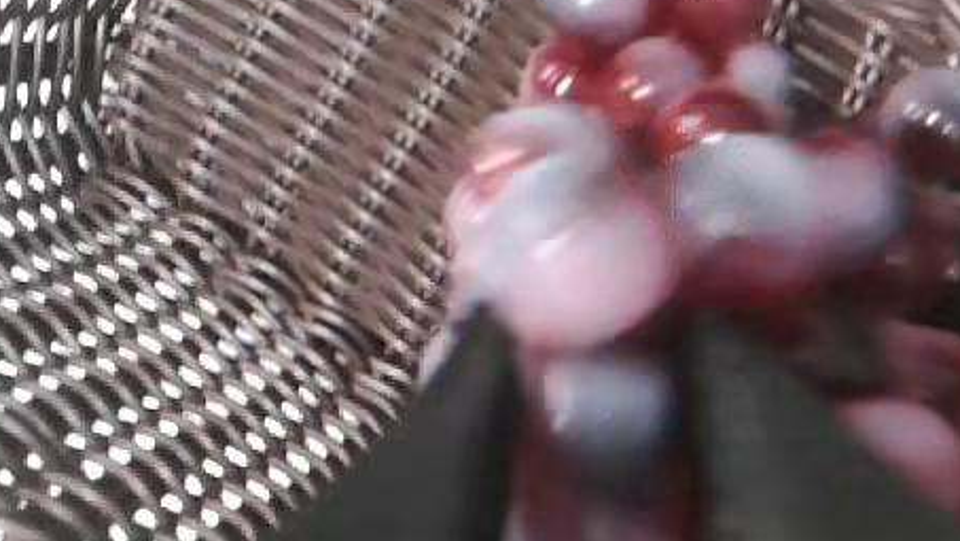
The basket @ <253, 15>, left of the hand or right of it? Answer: For the basket @ <253, 15>, it's left.
